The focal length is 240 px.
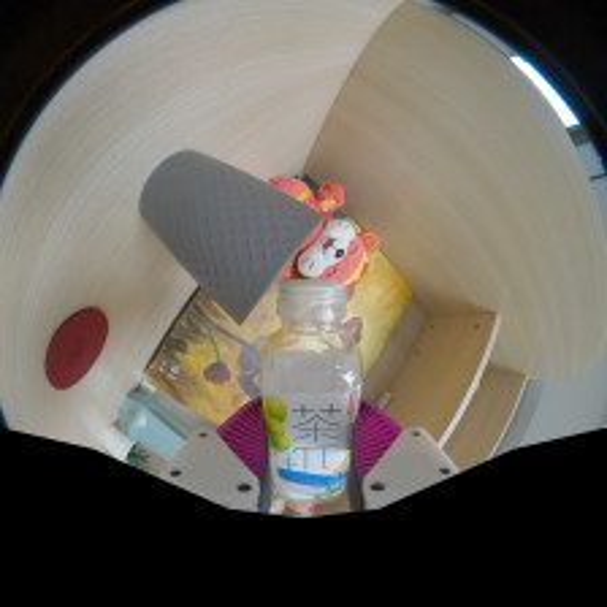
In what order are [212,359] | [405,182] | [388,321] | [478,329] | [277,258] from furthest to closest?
1. [388,321]
2. [478,329]
3. [212,359]
4. [405,182]
5. [277,258]

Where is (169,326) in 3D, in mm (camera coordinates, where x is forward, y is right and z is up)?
(360, -232, -41)

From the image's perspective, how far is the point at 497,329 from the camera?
37.6 centimetres

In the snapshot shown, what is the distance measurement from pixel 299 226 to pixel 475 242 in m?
0.346

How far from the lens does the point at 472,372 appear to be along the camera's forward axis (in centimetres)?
36.1

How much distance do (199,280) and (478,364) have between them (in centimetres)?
48.6

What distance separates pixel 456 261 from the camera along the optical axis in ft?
1.220

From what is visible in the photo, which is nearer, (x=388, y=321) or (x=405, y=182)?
(x=405, y=182)

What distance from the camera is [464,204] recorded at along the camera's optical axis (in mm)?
262

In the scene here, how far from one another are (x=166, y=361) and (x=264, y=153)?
35.5 centimetres

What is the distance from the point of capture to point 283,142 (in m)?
0.247

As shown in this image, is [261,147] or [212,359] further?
[212,359]

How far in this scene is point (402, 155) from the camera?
26.9 cm

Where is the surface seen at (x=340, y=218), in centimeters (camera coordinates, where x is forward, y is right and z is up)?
(36.2, 5.8, 13.6)

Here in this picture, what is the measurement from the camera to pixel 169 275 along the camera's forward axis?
241 mm

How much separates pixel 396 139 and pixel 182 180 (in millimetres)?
288

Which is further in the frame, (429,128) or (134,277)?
(429,128)

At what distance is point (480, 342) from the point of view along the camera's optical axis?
385mm

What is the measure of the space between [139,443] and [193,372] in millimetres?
202

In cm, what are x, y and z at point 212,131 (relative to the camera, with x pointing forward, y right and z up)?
(12.5, -6.5, 12.1)

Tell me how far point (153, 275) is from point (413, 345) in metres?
0.622

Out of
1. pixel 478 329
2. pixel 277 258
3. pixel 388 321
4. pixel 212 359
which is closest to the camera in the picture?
pixel 277 258

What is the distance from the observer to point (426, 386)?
0.459m
